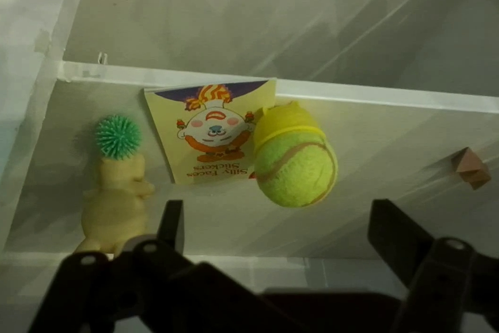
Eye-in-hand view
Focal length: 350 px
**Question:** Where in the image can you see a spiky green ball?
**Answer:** [118, 136]

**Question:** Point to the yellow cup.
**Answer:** [287, 122]

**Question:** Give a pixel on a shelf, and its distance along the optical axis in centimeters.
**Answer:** [363, 143], 34.2 cm

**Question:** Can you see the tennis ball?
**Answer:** yes

